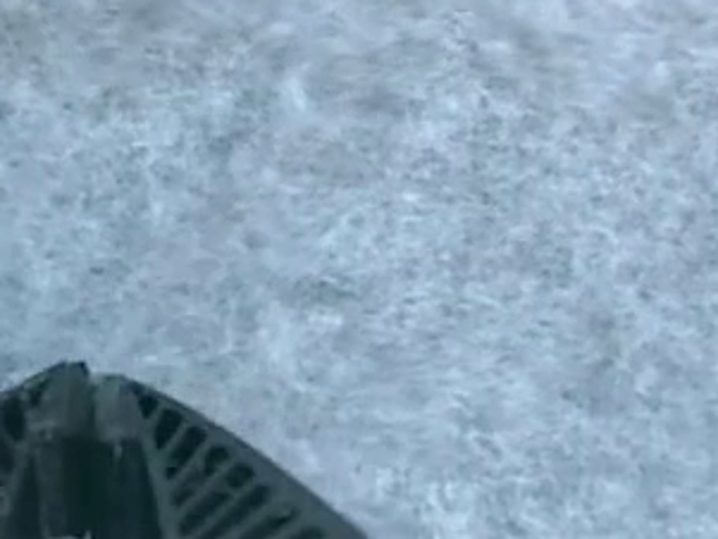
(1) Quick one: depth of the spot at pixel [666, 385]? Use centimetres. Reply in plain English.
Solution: The estimated depth of the spot at pixel [666, 385] from the camera is 14.9 centimetres.
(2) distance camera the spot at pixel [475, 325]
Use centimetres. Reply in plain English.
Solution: The spot at pixel [475, 325] sits 14.7 centimetres from the camera.
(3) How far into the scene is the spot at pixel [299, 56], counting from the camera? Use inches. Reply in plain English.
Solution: Seen from the camera, the spot at pixel [299, 56] lies at a depth of 5.9 inches.
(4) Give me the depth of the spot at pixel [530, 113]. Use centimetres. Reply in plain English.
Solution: The spot at pixel [530, 113] is at a depth of 15.1 centimetres.
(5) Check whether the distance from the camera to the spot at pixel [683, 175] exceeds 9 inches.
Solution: No
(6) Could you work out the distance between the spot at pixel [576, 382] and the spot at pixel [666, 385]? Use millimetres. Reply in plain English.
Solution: In the real scene, the spot at pixel [576, 382] and the spot at pixel [666, 385] are separated by 12 millimetres, point to point.
